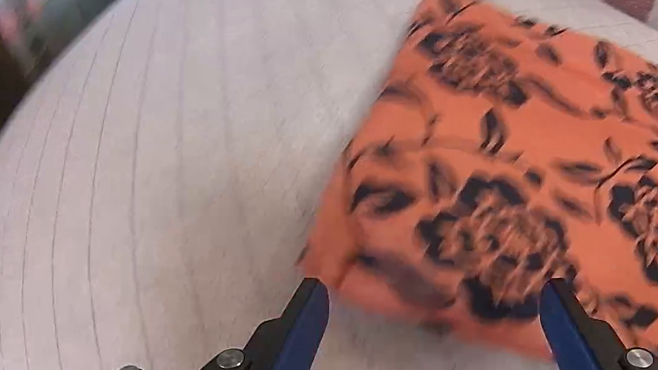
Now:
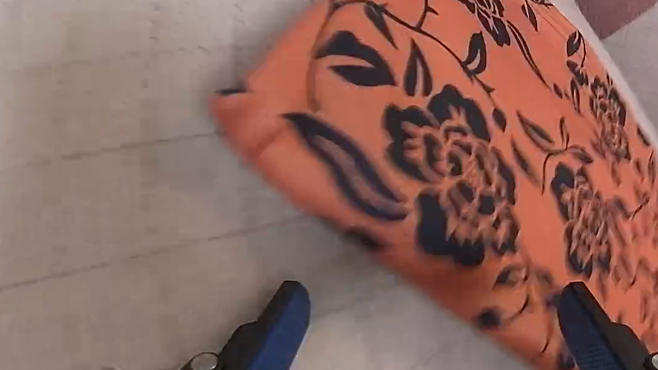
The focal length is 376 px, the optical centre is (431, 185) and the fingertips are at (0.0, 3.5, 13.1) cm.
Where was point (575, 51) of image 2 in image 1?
[606, 61]
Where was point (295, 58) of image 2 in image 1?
[335, 217]
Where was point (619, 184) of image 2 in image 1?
out of view
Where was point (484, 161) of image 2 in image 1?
[525, 224]
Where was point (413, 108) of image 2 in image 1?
[441, 213]
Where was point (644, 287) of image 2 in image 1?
out of view
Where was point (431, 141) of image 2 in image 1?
[464, 233]
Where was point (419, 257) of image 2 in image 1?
[482, 326]
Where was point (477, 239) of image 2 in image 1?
[528, 296]
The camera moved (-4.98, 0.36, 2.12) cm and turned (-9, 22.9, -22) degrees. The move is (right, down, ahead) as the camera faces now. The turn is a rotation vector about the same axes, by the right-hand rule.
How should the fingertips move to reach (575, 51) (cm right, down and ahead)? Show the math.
Match in image 1: (606, 61)
Lens distortion: too large to triangulate
Depth by eye ≈ 28.8 cm
Right of the camera ≈ 12.3 cm
Down from the camera ≈ -11.4 cm
Offset = (right, down, depth) - fingertips = (12.3, -11.4, 28.8) - (0.0, 3.5, 13.1) = (12.3, -14.9, 15.7) cm
Between the fingers? no
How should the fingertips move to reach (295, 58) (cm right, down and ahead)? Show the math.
Match in image 1: (335, 217)
Lens distortion: too large to triangulate
Depth by eye ≈ 11.2 cm
Right of the camera ≈ -4.4 cm
Down from the camera ≈ -4.1 cm
Offset = (right, down, depth) - fingertips = (-4.4, -4.1, 11.2) - (0.0, 3.5, 13.1) = (-4.4, -7.6, -1.9) cm
Between the fingers? no
